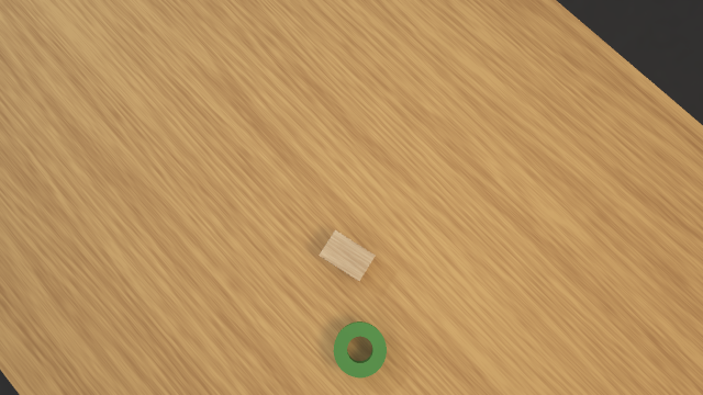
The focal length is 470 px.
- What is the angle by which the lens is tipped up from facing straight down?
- about 12°
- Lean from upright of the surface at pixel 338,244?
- about 90°
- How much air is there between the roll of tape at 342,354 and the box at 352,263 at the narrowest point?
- about 5.1 cm
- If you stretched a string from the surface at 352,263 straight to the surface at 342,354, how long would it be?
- about 11.3 cm
